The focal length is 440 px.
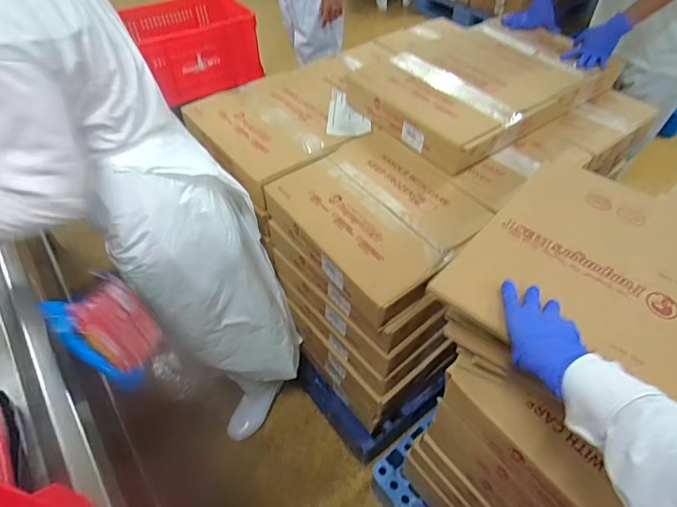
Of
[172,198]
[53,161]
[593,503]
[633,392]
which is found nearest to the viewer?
[633,392]

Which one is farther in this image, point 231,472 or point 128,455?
point 231,472

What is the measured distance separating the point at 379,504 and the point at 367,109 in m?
1.080

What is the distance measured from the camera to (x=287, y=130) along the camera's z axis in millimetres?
1095

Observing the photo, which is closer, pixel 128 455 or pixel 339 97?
pixel 128 455

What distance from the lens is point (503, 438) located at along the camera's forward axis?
24.11 inches

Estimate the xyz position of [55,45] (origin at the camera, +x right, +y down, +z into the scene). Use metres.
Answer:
(-0.375, -0.278, 0.592)

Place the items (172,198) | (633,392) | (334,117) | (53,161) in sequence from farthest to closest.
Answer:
(334,117)
(172,198)
(53,161)
(633,392)

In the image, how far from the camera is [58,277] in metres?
1.513

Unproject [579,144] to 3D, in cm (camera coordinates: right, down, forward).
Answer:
(59.4, -26.8, 105.8)

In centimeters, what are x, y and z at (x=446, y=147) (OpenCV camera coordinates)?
(23.8, -23.4, 95.3)

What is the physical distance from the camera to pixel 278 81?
49.05 inches

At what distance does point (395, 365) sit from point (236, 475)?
0.692 metres

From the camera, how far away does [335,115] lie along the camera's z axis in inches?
45.21

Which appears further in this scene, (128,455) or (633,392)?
(128,455)

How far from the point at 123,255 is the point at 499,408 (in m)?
0.703

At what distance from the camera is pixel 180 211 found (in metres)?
0.833

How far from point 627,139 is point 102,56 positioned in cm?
118.2

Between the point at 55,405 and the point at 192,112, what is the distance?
82.5 centimetres

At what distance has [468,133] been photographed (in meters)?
0.994

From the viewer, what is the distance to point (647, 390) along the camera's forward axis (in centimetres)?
38.5

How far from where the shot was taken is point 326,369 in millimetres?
1213

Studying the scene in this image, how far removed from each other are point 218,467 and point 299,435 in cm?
25.0
